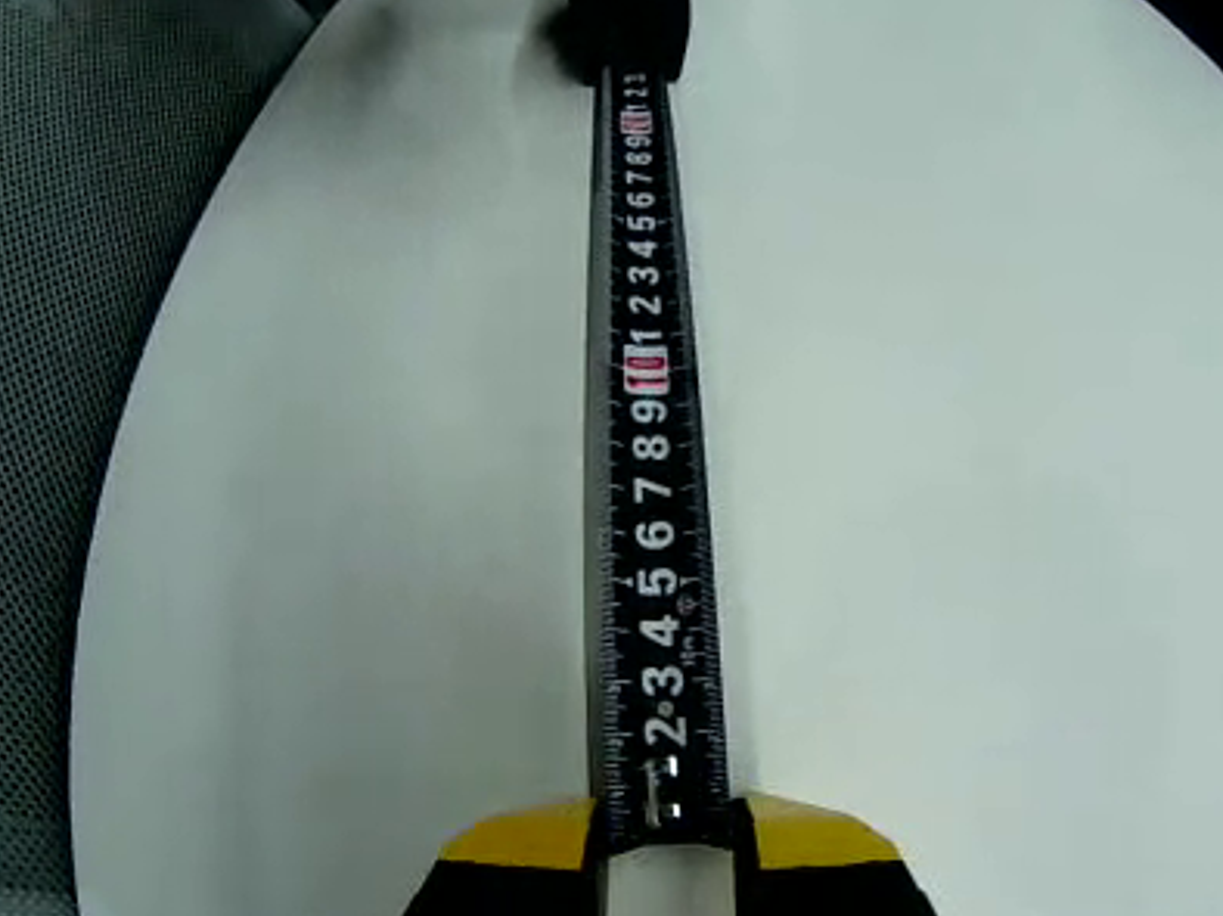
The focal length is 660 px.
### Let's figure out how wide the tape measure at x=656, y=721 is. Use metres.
0.023 m

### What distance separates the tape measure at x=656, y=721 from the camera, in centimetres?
11.8 cm

